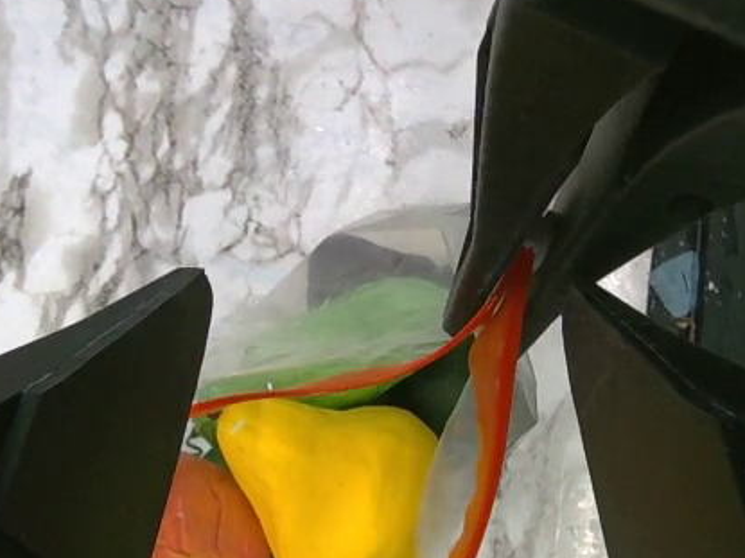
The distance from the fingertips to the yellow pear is 11 cm.
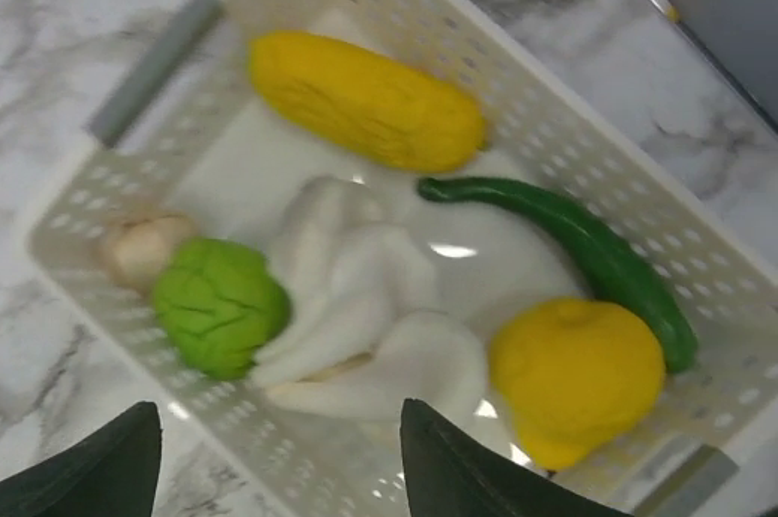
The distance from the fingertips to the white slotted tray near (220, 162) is 22 cm.
